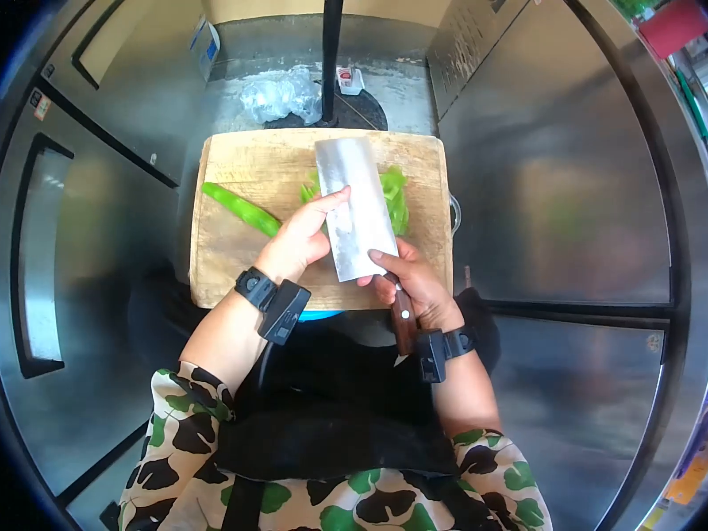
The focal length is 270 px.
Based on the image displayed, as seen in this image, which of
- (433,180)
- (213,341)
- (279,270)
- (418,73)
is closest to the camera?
(213,341)

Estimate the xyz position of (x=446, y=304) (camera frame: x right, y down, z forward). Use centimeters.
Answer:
(11.9, 5.2, 33.6)

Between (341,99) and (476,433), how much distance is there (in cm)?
96.6

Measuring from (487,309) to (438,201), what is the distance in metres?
0.220

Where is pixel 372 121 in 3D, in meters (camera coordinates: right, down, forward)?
(0.058, -0.483, 0.819)

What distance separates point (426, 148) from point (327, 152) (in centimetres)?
23.1

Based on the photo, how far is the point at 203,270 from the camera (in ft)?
1.433

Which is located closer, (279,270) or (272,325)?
(272,325)

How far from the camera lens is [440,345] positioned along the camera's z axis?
0.305 metres

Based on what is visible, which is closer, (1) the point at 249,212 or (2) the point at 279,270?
(2) the point at 279,270

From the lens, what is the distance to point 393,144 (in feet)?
1.579

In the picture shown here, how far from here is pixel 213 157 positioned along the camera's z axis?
44.7 centimetres

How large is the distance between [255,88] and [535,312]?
3.263 feet

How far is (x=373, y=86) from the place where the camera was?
0.880 meters

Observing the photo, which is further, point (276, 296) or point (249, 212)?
point (249, 212)

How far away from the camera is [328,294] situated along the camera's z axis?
0.453 metres

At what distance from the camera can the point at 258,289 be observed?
29.3cm

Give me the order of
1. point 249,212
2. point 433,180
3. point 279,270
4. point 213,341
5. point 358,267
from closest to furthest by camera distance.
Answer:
point 213,341
point 279,270
point 358,267
point 249,212
point 433,180

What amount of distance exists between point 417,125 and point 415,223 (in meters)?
0.606

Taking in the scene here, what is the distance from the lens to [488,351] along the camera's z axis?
1.316 feet

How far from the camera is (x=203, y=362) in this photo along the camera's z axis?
0.242m

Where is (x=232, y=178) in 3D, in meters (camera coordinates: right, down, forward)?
(-0.228, -0.161, 0.450)

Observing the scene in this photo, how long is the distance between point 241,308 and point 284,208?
0.229 meters
